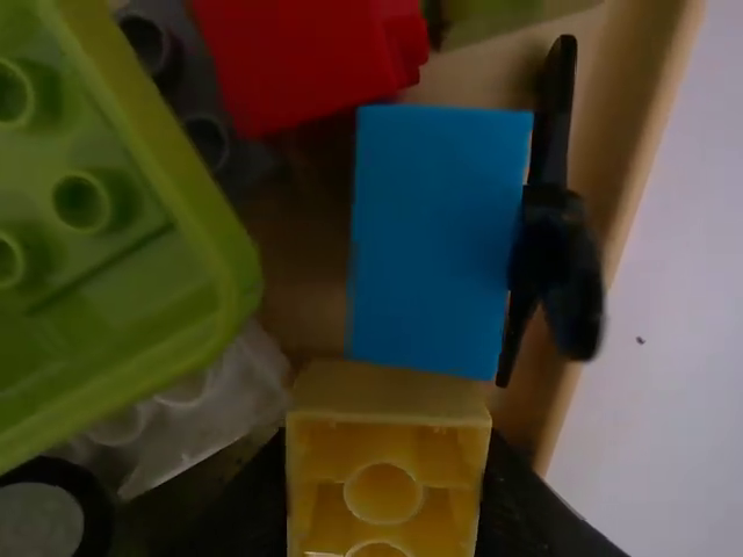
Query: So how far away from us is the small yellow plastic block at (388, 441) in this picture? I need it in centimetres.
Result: 7.1 centimetres
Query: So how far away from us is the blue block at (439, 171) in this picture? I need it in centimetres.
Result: 5.1 centimetres
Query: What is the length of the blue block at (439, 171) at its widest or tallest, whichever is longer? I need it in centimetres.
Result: 3.1 centimetres
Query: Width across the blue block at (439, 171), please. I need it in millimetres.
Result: 18 millimetres
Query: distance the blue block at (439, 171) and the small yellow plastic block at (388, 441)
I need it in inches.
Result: 1.7 inches
